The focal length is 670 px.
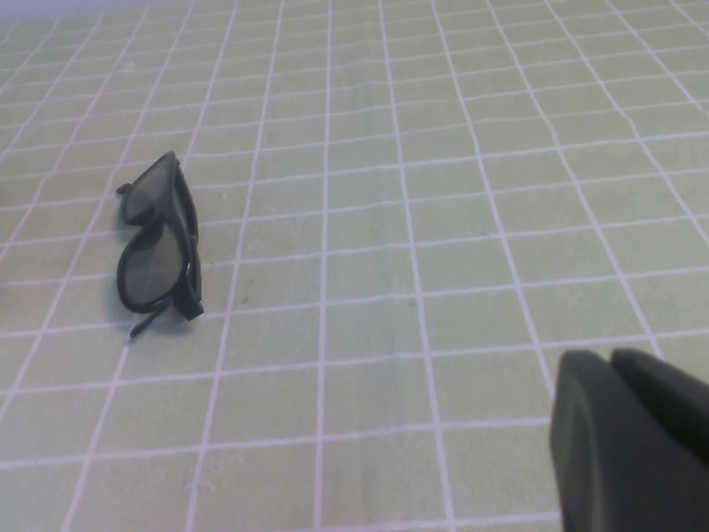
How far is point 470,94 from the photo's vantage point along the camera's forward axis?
0.50m

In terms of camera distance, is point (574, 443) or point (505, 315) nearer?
point (574, 443)

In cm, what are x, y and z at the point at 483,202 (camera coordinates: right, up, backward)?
(7.8, 4.6, -39.7)

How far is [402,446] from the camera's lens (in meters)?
0.28

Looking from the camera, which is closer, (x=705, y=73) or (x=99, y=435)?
(x=99, y=435)

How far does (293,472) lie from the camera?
0.27 m

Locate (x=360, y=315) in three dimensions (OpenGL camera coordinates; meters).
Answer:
(0.004, -0.018, -0.339)

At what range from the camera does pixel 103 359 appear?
33.6cm

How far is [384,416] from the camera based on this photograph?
29.0cm

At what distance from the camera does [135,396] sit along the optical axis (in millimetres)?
316

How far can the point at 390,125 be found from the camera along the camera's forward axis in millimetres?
480

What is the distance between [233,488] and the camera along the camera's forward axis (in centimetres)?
27.3

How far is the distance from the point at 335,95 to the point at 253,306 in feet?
0.78

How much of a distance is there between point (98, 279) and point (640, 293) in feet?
0.95

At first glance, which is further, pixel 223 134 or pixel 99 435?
pixel 223 134

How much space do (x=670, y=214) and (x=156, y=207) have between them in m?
0.28

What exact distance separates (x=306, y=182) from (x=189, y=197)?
0.244 ft
